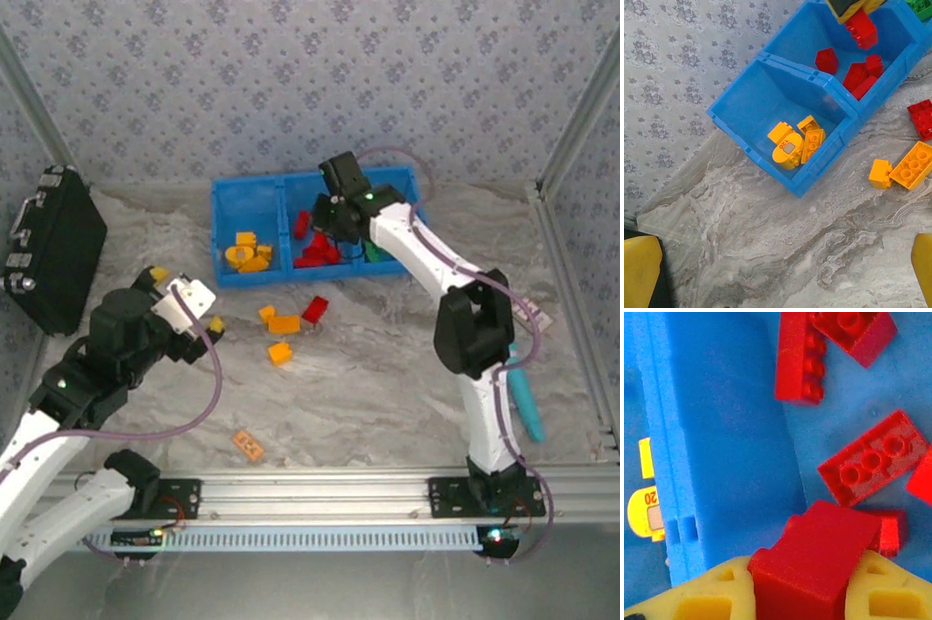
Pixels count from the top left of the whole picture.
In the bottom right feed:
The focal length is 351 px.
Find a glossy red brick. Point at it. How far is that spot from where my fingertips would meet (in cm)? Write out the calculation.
Where the fingertips would meet: at (799, 575), depth ≈ 9.3 cm
Glossy red brick: at (808, 608), depth ≈ 7.1 cm
Forward = object depth - fingertip depth = 7.1 - 9.3 = -2.2 cm
Right of the fingertips ≈ 0.2 cm
Down from the fingertips ≈ -0.2 cm
Straight-line distance = sqrt(forward^2 + right^2 + down^2) = sqrt((-2.2)^2 + 0.2^2 + (-0.2)^2) = 2.2 cm
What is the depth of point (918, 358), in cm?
22.2
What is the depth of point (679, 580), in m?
0.159
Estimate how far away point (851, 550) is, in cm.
8.3
